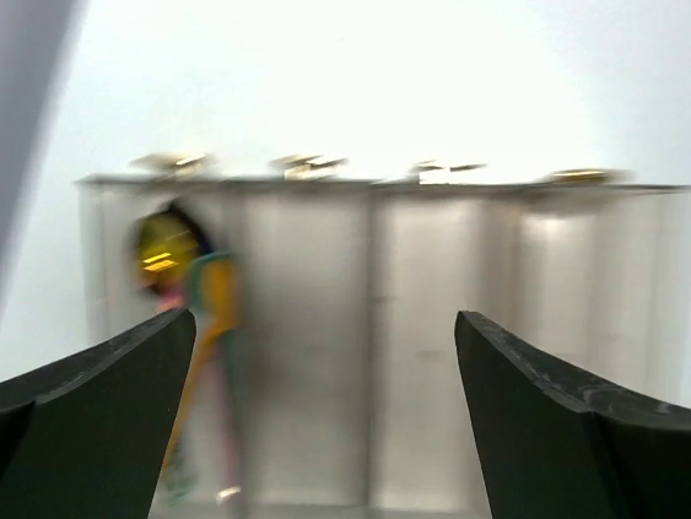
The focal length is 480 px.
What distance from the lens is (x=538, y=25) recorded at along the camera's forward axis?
30.4 cm

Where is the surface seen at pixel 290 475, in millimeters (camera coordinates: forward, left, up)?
(334, 39, -151)

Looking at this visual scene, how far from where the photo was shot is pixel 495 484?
113 mm

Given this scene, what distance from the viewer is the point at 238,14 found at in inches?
12.01

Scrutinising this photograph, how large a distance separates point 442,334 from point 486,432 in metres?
0.205

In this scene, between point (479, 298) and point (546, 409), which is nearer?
point (546, 409)

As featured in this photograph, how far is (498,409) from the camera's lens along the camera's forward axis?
0.110 m

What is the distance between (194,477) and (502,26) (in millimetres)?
365

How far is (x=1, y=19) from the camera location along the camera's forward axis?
11.57 inches

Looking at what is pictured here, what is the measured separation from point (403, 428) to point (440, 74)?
0.774 feet

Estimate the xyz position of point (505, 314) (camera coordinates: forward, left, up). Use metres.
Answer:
(0.321, -0.106, -0.037)

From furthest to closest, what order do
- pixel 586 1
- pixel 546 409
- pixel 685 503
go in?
1. pixel 586 1
2. pixel 546 409
3. pixel 685 503

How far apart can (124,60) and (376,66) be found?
0.162 meters

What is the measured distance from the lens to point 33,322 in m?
0.326

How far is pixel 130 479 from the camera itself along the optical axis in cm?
10.7

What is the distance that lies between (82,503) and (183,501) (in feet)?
0.938

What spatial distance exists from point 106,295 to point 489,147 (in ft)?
0.895

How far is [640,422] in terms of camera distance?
0.209 feet

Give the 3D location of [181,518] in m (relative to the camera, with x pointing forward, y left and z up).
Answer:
(0.337, 0.117, -0.185)

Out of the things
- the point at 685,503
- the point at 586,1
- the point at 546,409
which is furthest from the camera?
the point at 586,1

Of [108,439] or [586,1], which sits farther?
[586,1]

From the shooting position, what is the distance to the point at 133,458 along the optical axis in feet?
0.354

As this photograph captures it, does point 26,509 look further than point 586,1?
No
